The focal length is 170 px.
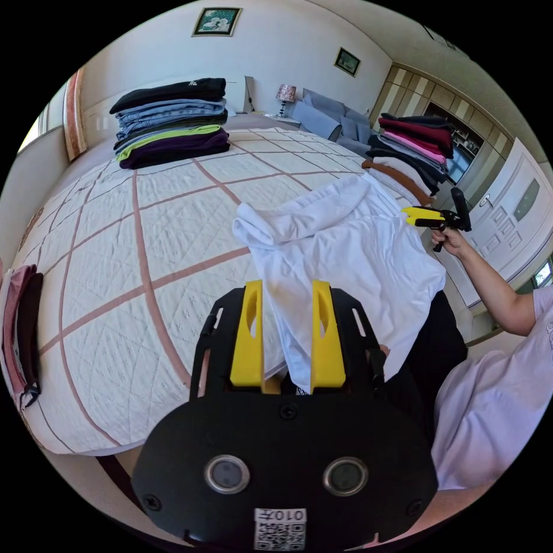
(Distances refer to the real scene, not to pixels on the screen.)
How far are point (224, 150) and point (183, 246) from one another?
0.412 m

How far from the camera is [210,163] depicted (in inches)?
14.03

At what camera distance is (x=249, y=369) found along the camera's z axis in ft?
0.209

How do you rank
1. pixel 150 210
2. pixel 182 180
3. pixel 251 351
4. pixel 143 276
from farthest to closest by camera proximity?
pixel 182 180, pixel 150 210, pixel 143 276, pixel 251 351

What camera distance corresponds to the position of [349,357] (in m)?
0.065

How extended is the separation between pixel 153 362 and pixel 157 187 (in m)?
0.337

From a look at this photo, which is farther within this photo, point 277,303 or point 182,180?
point 182,180

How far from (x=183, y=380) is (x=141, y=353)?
0.052m

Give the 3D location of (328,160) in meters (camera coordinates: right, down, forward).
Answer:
(0.192, -0.437, 0.521)

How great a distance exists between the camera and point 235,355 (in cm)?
6.9

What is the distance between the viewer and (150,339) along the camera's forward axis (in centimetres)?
13.3

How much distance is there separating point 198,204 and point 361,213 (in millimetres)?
320

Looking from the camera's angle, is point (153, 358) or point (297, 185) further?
point (297, 185)

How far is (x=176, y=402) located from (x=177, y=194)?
327mm

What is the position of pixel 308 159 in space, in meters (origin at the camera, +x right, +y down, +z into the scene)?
(0.105, -0.397, 0.478)

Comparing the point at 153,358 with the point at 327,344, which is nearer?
the point at 327,344

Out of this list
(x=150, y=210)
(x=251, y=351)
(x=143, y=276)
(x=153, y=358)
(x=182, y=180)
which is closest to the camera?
(x=251, y=351)

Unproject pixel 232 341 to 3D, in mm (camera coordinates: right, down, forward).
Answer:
(-22, 31, 76)

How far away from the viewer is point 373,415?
0.126ft

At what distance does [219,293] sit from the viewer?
0.175 meters

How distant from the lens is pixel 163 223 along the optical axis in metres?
0.212

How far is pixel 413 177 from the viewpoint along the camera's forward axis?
42.7 cm

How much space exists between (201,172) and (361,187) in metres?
0.412
